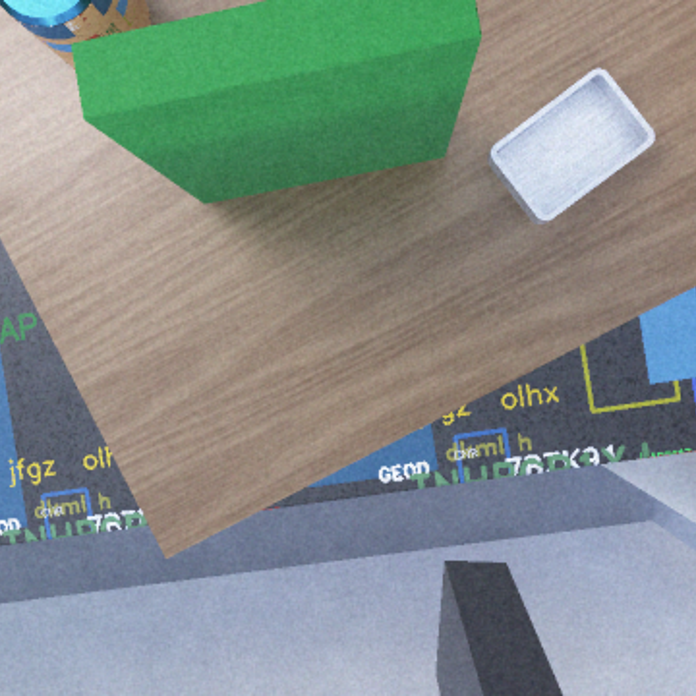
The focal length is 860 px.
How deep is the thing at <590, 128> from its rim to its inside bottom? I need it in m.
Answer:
0.02
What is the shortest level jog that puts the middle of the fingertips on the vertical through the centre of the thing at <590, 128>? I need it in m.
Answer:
0.21
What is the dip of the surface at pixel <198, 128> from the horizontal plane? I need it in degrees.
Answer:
90
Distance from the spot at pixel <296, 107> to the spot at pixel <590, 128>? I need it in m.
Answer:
0.27
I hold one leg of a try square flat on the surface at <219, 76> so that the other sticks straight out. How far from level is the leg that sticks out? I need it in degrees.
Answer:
90
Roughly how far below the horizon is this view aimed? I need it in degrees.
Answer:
87
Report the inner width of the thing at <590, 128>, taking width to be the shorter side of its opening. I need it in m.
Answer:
0.06
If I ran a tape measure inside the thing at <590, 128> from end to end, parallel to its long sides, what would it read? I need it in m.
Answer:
0.09
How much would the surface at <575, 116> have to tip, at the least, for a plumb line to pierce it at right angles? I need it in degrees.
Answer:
0
